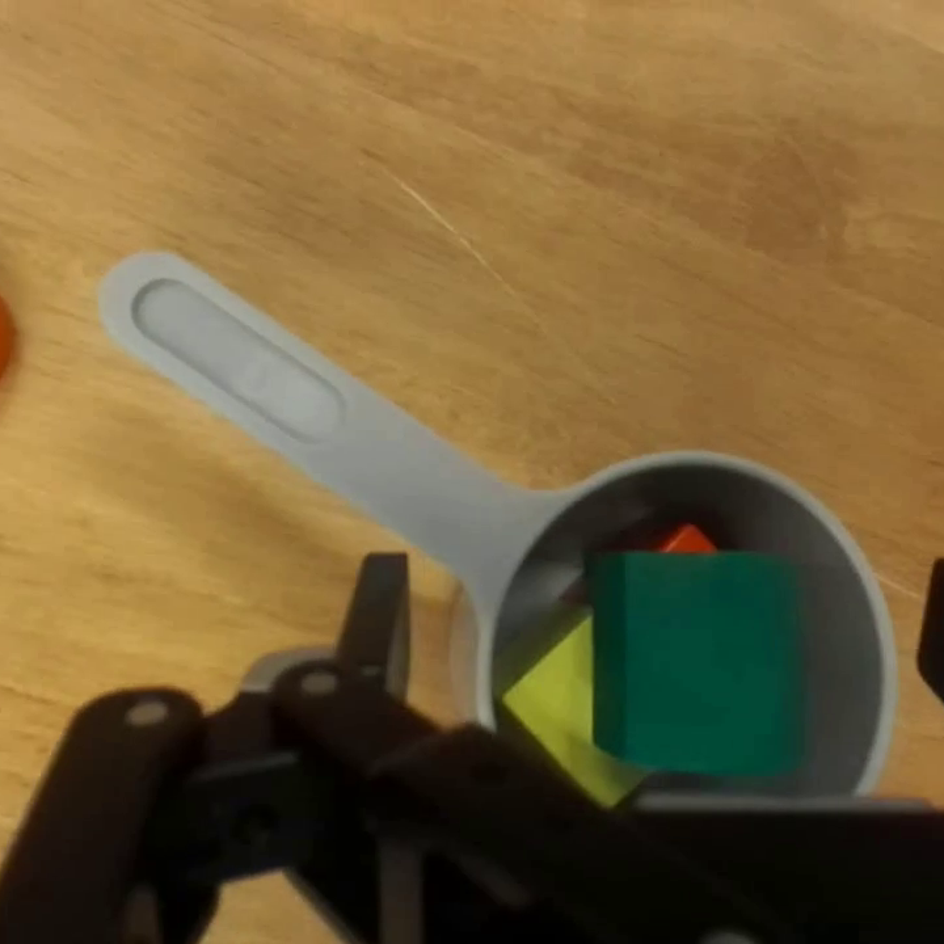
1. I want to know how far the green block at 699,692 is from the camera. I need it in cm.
Maybe 19.6 cm.
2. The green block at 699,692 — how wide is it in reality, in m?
0.043 m, roughly.
